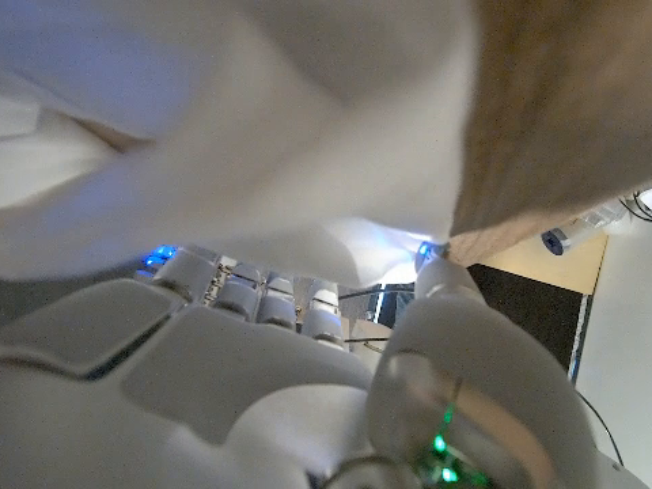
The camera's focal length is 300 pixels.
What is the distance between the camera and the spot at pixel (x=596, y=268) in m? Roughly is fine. 1.2 m
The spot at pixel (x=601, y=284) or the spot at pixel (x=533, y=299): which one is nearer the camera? the spot at pixel (x=601, y=284)
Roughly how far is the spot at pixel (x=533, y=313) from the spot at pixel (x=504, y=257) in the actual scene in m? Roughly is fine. 0.3 m
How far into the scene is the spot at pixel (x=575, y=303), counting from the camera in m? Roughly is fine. 1.3 m
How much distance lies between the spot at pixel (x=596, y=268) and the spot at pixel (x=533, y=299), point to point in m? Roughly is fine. 0.3 m
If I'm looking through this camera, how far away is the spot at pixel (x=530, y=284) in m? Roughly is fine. 1.4 m
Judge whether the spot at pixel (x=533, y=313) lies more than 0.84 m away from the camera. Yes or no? yes
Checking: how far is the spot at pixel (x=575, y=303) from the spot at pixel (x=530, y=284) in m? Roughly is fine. 0.2 m
